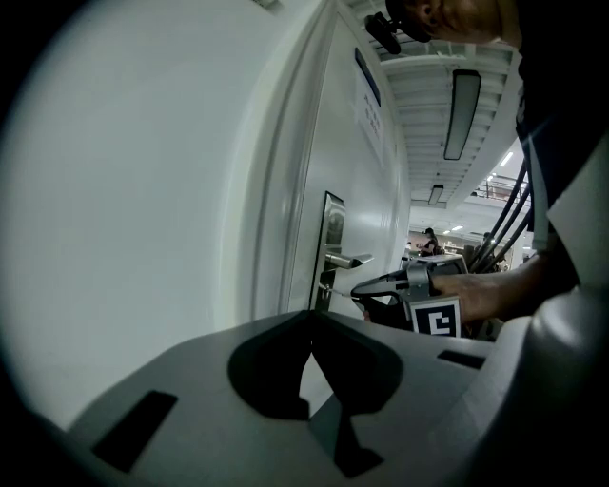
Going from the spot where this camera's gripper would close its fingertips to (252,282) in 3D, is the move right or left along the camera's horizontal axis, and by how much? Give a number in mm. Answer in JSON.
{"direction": "left", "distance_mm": 69}

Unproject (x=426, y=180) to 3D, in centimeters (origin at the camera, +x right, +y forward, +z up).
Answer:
(248.7, 233.9, 128.7)

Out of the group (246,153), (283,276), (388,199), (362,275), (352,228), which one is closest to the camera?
(246,153)

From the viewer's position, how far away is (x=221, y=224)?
123mm

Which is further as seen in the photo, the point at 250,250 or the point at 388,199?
the point at 388,199

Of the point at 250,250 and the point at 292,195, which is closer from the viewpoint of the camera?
the point at 250,250

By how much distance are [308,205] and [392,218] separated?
0.861m

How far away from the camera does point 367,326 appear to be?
2.92 inches

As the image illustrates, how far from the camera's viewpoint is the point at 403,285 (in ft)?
0.630

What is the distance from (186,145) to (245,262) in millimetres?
122

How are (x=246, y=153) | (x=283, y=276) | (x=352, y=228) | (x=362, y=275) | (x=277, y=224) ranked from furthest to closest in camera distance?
(x=362, y=275) > (x=352, y=228) > (x=283, y=276) > (x=277, y=224) > (x=246, y=153)

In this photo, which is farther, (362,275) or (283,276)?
(362,275)

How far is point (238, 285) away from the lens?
140 mm

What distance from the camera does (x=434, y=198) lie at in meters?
2.350

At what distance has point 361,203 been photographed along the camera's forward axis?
0.410 metres

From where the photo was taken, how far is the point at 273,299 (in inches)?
7.46

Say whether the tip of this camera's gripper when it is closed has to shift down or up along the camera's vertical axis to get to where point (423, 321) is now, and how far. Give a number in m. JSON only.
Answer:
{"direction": "down", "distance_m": 0.038}

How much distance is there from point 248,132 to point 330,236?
218 millimetres

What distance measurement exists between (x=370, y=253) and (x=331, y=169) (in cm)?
42.2

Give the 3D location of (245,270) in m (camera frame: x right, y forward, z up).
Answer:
(-0.065, 0.144, -0.030)

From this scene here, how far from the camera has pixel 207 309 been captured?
0.126m

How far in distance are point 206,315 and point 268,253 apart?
99mm

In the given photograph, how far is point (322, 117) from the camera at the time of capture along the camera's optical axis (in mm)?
218

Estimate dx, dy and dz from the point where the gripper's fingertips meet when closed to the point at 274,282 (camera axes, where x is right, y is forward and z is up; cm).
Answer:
(-5.1, 7.6, 0.0)

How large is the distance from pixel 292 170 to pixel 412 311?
0.228 m

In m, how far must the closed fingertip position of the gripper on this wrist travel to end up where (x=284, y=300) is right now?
0.117

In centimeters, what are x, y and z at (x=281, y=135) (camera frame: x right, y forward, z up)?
(-3.0, 14.3, 12.4)
